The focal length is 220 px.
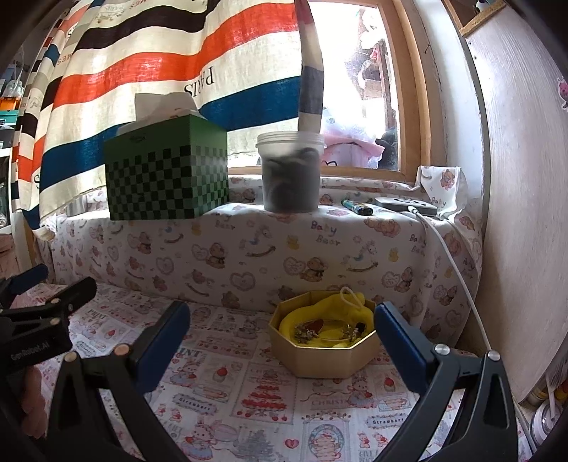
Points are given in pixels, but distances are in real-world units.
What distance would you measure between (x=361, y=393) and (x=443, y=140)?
43.3 cm

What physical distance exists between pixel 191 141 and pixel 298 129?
0.455 ft

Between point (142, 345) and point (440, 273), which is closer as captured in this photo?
point (142, 345)

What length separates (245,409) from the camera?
0.149 m

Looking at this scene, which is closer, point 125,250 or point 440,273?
point 440,273

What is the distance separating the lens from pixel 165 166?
238mm

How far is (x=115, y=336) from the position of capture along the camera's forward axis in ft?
0.691

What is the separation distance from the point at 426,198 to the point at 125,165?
0.496m

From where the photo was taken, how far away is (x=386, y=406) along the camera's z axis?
0.141m

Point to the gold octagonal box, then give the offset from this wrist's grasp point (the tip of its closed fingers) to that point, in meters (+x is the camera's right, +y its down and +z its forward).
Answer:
(325, 359), offset (0.037, 0.072, 0.045)

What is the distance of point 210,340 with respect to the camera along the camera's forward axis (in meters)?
0.240

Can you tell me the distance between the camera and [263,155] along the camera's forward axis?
0.275m

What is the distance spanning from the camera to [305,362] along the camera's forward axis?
0.180 meters

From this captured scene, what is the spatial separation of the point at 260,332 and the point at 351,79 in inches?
20.90

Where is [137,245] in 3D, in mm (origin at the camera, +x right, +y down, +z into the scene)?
(-241, 9, 304)

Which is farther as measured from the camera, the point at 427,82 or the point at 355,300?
the point at 427,82

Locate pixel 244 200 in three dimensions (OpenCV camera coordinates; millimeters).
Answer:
(-68, -70, 377)

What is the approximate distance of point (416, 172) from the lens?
1.202ft
